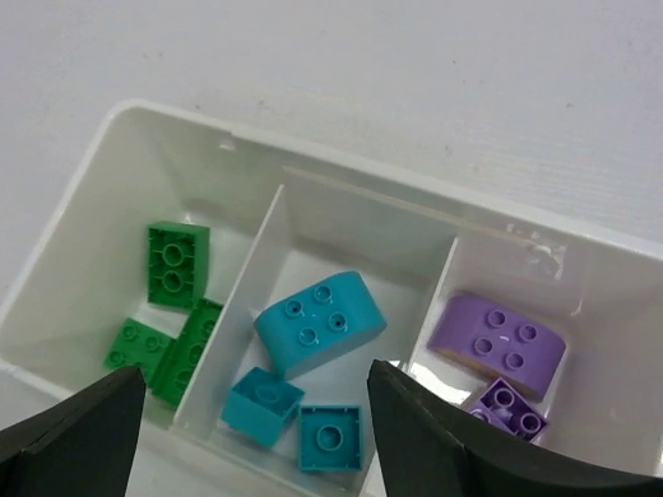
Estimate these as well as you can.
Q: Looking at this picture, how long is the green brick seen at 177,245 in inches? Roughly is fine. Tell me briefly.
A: I make the green brick seen at 177,245 about 2 inches.
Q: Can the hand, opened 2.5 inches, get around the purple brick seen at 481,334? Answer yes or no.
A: Yes.
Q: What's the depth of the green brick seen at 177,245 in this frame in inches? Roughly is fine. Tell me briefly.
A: The camera is 11 inches from the green brick seen at 177,245.
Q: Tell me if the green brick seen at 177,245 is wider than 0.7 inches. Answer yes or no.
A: Yes.
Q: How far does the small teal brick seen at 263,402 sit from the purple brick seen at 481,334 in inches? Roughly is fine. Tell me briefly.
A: Around 5 inches, point to point.
